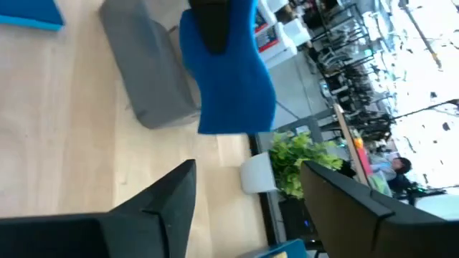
Question: How far laterally do the gripper fingers have to travel to be aligned with the grey cloth at pixel (147,68) in m?
Answer: That's 0.11 metres to the left.

Question: What depth does the camera see the grey cloth at pixel (147,68) at in m?
Answer: Depth: 0.26 metres.

